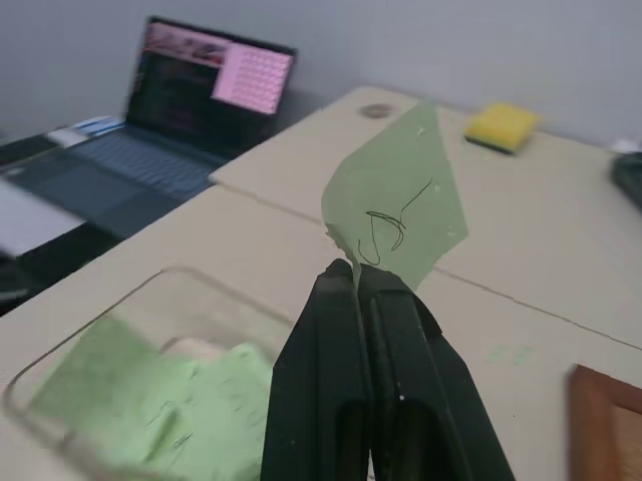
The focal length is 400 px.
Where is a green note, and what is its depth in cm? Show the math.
Location: (393, 214)
Edge pixels: (362, 147), (441, 254)
Apparent span = √((441 − 362)² + (254 − 147)²) = 133 px
True span ≈ 4.6 cm
Depth = focal length × true span / apparent span = 400 × 4.6 / 133 = 13.8 cm
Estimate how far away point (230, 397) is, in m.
0.207
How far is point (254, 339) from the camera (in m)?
0.263
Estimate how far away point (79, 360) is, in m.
0.211
